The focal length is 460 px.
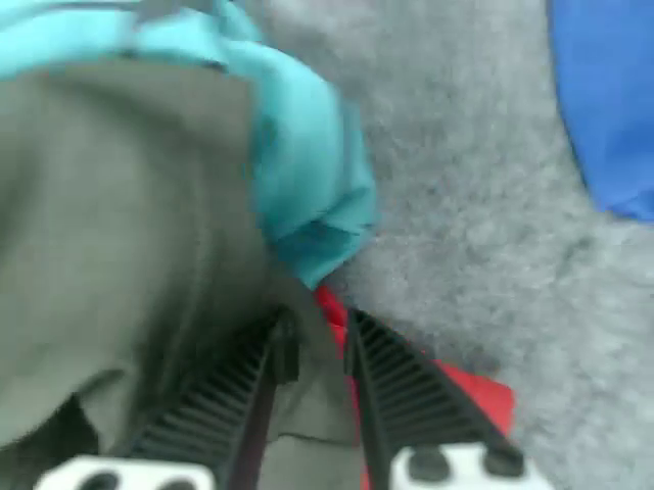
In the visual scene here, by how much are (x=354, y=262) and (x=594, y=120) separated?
0.296 feet

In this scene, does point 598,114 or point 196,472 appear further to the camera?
point 598,114

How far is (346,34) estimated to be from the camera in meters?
0.14

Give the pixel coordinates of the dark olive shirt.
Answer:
[123, 224]

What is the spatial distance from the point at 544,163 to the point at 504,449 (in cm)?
10.7

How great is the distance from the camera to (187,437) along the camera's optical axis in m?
0.08

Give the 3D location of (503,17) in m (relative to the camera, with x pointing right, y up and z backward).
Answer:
(0.056, 0.067, -0.140)

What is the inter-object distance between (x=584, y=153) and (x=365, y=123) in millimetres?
72

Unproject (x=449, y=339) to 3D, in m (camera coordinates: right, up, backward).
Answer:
(0.050, -0.037, -0.174)

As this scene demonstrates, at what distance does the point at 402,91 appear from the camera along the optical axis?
0.15 meters

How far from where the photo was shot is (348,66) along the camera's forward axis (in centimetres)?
14.5

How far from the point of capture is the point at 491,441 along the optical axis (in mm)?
80

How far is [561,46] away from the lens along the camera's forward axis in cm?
14.3

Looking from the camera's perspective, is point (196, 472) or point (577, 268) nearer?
point (196, 472)

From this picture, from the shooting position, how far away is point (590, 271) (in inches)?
6.55

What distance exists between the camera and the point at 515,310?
171 millimetres

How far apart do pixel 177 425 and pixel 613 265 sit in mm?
156
